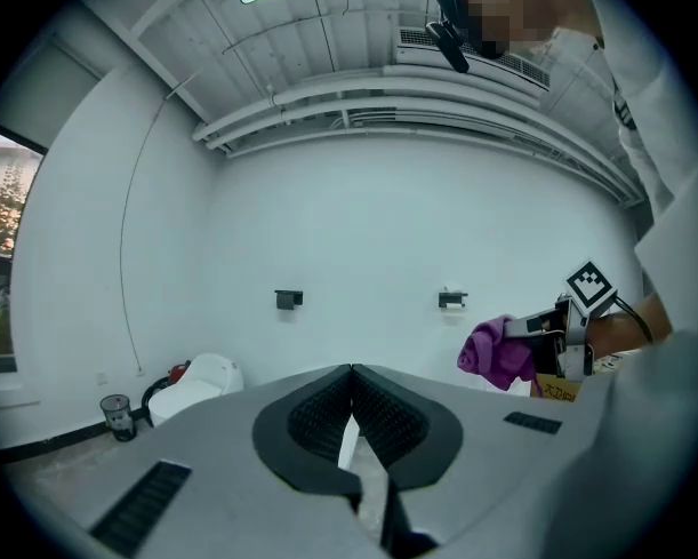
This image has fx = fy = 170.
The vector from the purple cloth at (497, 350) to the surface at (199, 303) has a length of 2.05 m.
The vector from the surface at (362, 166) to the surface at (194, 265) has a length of 1.85 m.
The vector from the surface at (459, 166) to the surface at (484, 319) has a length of 1.32 m.
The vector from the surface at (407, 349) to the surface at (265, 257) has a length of 1.29 m.
